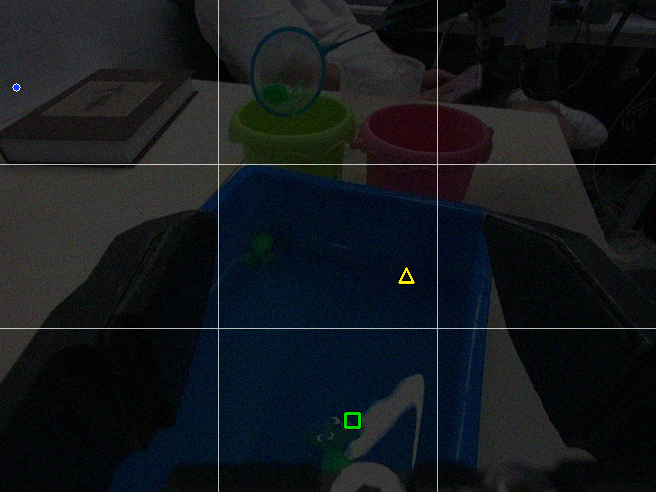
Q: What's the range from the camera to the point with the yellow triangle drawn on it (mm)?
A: 310mm
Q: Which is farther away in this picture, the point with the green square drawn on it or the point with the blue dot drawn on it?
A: the point with the blue dot drawn on it
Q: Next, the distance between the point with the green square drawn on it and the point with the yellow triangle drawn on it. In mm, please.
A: 124mm
